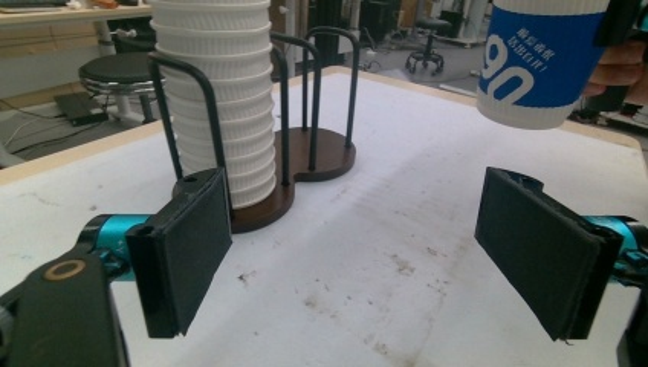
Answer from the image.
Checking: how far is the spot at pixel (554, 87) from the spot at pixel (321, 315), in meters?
0.197 meters

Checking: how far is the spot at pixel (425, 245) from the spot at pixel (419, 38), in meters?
4.750 meters

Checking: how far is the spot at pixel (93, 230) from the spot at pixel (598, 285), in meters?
0.109 meters

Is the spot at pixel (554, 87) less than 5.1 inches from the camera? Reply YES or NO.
NO

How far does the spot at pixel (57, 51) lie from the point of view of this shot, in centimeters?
148.7 centimeters

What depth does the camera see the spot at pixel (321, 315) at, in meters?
0.209 meters

